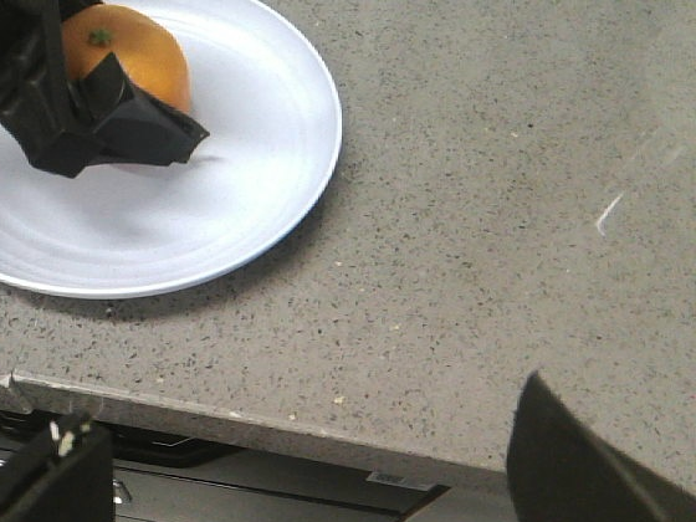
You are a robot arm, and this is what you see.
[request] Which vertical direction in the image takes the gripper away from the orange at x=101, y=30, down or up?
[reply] Down.
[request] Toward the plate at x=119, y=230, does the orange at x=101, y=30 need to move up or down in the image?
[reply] Down.
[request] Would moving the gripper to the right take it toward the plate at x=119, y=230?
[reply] No.
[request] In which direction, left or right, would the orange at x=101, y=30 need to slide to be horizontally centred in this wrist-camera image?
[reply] Right.
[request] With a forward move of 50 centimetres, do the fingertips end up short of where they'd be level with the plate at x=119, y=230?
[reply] No.
